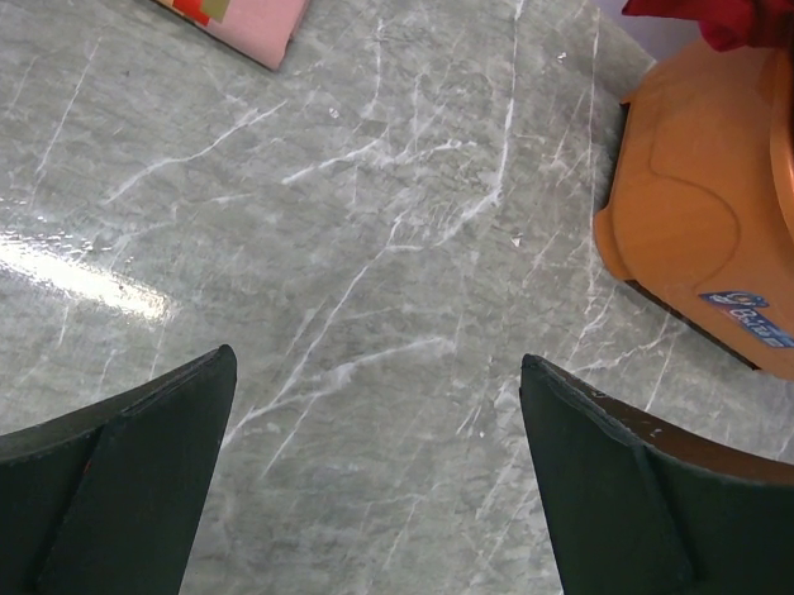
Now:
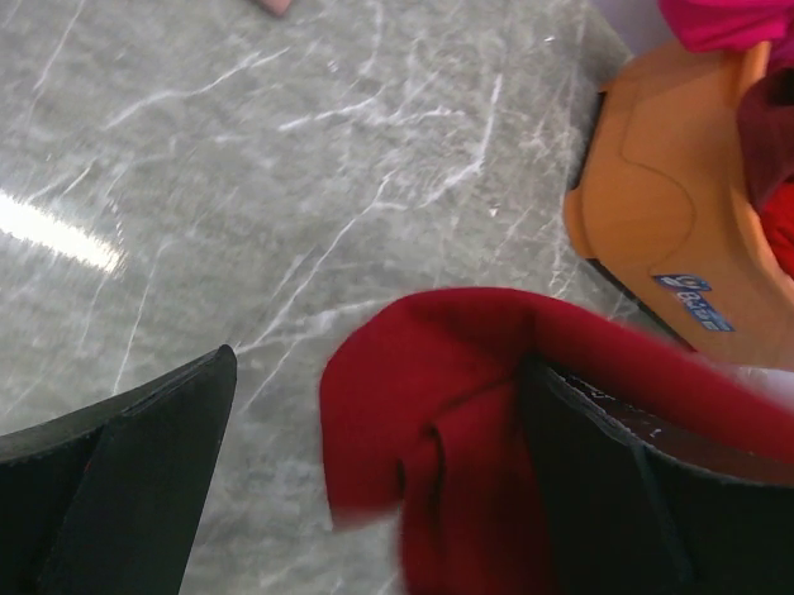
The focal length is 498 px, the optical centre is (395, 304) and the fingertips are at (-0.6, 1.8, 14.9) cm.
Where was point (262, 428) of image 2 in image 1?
[283, 494]
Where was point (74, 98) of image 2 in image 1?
[74, 176]
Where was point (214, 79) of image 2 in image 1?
[213, 140]
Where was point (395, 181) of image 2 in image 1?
[408, 222]
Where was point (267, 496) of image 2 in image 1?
[293, 566]
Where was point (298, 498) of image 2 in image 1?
[326, 565]
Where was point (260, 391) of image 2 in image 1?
[278, 455]
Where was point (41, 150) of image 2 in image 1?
[44, 231]
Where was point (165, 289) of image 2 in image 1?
[173, 357]
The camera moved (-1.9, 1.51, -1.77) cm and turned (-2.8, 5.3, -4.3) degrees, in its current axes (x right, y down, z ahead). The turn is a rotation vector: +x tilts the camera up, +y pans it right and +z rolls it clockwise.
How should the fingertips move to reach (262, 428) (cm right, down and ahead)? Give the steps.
In image 1: (283, 494)
Lens distortion: small
Without the rotation = (283, 494) rotated by (2.8, -5.3, 4.3) degrees = (223, 461)
Parallax in x = 223 - 262 = -39 px
Pixels from centre = 223 - 395 = -172 px
Depth = (focal length * move right - pixels from centre * move ahead) / parallax = (498 * (-1.9) - (-172) * (-1.77)) / (-39) = (-946.2 - 304.44) / (-39) = -1250.64 / (-39) = 32.1 cm
Right of the camera = (x - centre x) * depth / focal length = (262 - 395) * 32.1 / 498 = -8.6 cm
Down from the camera = (y - centre y) * depth / focal length = (428 - 304) * 32.1 / 498 = 8.0 cm
Offset = (right, down, depth) - fingertips = (-8.6, 8.0, 32.1) - (-0.6, 1.8, 14.9) = (-8.0, 6.2, 17.2) cm
Between the fingers? no
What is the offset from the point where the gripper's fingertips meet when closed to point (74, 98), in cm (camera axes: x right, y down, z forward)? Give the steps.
In image 1: (74, 176)
Lens distortion: small
Without the rotation = (74, 176) rotated by (2.8, -5.3, 4.3) degrees = (11, 112)
Parallax in x = 11 - 74 = -63 px
Pixels from centre = 11 - 395 = -384 px
Depth = (focal length * move right - pixels from centre * move ahead) / parallax = (498 * (-1.9) - (-384) * (-1.77)) / (-63) = (-946.2 - 679.68) / (-63) = -1625.88 / (-63) = 25.8 cm
Right of the camera ≈ -16.9 cm
Down from the camera ≈ -10.9 cm
Offset = (right, down, depth) - fingertips = (-16.9, -10.9, 25.8) - (-0.6, 1.8, 14.9) = (-16.3, -12.7, 10.9) cm
Between the fingers? no
